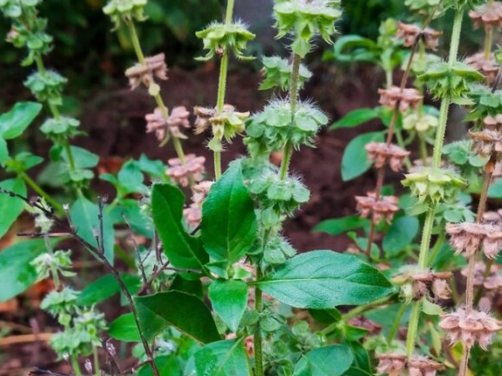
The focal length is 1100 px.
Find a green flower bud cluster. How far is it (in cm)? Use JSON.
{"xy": [282, 127], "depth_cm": 34.1}
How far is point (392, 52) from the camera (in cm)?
51.1
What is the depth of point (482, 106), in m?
0.363
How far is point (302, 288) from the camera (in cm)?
34.2
